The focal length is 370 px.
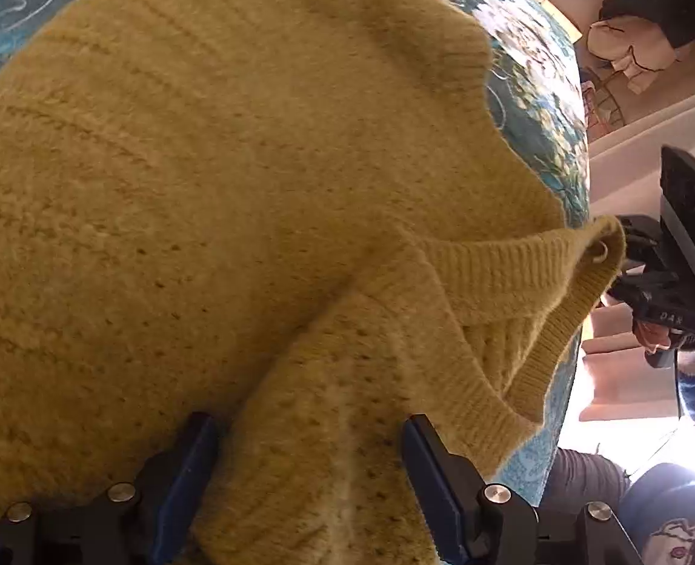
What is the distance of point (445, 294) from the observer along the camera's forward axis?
140 mm

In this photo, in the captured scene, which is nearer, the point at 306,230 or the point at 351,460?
the point at 351,460

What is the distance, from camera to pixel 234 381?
0.349 feet

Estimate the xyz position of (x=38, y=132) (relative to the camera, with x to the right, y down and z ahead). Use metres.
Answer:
(-0.078, -0.043, 0.067)

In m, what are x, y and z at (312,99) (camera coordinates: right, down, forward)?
(-0.012, -0.074, 0.137)

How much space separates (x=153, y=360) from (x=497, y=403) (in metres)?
0.13

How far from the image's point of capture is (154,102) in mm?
93

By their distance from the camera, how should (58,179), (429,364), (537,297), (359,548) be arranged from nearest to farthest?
(58,179), (359,548), (429,364), (537,297)

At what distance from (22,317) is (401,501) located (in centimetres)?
12.1

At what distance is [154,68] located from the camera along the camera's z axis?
0.09 metres

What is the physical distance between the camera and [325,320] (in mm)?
110

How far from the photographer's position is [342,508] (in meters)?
0.09

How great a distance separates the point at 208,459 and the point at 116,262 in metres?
0.06

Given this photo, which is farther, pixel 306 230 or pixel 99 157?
pixel 306 230

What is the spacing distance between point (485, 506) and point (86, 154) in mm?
132

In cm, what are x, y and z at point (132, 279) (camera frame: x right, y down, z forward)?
(-5.6, -0.2, 8.6)

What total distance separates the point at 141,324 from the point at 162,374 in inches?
0.61

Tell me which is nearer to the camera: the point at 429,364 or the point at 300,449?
the point at 300,449

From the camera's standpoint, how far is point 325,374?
10.1 cm

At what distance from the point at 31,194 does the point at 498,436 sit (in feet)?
0.60

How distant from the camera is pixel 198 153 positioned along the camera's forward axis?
10.4 cm

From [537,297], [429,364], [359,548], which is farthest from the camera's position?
[537,297]

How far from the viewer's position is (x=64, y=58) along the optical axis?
0.07 metres
